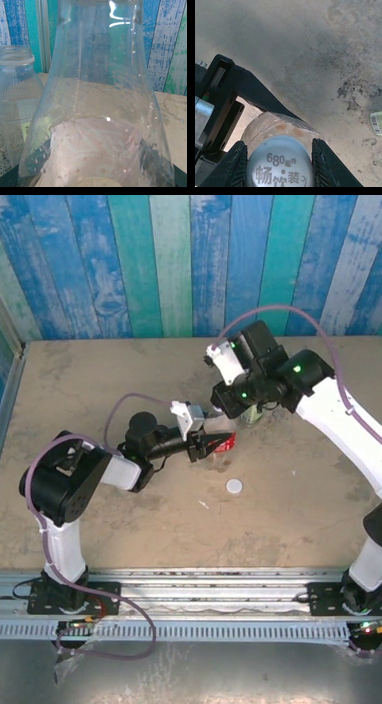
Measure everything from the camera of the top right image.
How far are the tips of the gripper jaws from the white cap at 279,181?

12 mm.

